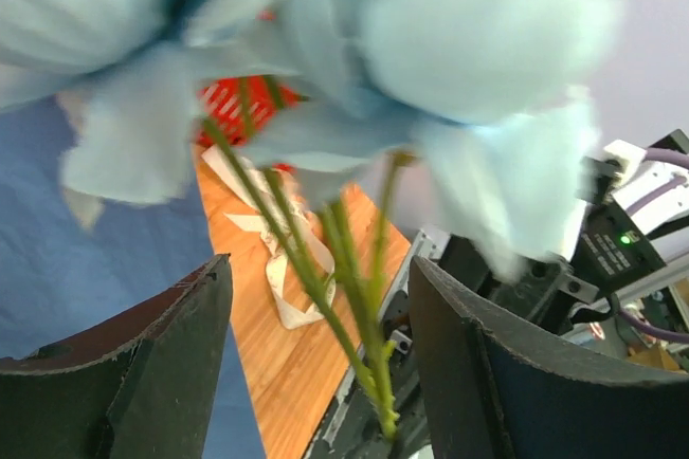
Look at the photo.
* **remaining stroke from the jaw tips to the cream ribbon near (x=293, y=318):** 0.160 metres
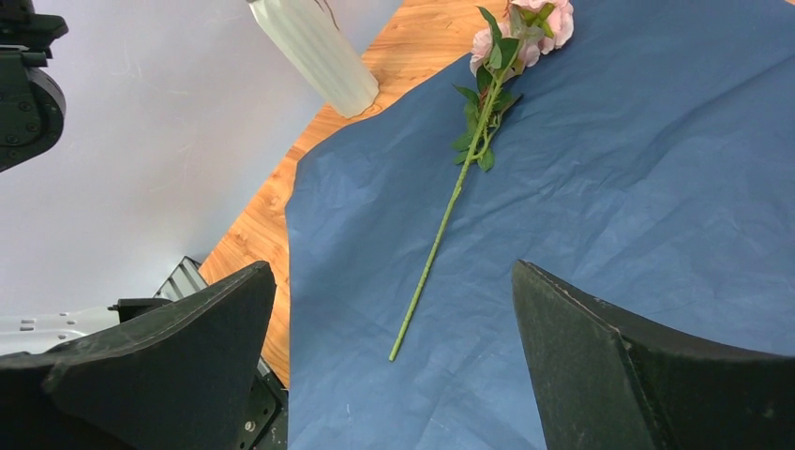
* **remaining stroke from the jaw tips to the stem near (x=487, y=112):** 0.304 metres
